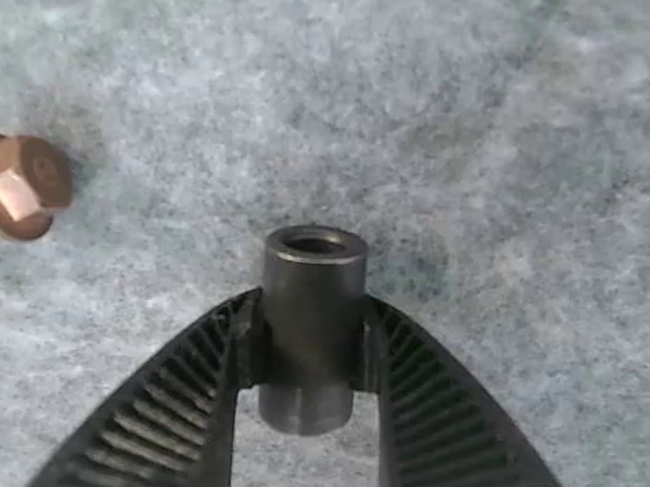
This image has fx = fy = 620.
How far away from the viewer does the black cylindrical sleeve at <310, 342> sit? about 11.1 cm
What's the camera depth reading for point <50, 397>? about 13.7 cm
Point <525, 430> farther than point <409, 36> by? about 2.5 cm
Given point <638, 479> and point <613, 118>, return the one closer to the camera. point <613, 118>
